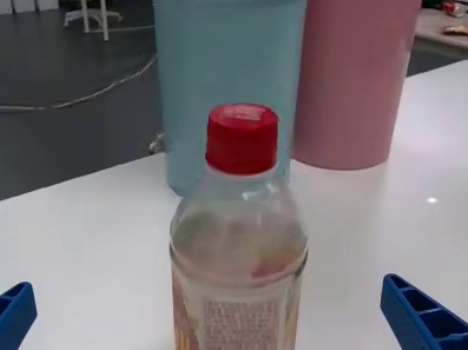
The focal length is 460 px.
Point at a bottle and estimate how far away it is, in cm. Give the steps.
Position in the image: (237, 301)
Opposite edges: (172, 288), (301, 288)
Span in the image = 301 - 172 = 129 px
Real span ~ 6.2 cm
Depth = focal length * real span / span in the image = 460 * 6.2 / 129 = 22.1 cm
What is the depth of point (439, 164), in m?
0.59
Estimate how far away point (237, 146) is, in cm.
18.9
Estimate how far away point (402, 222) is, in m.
0.48
